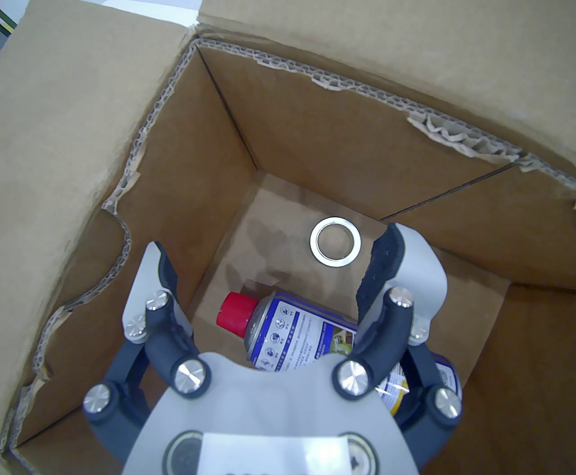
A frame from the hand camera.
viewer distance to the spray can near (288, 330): 159 millimeters
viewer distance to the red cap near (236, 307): 182 millimeters
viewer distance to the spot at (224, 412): 52 millimeters
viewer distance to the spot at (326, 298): 219 millimeters
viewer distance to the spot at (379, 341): 67 millimeters
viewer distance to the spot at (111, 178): 88 millimeters
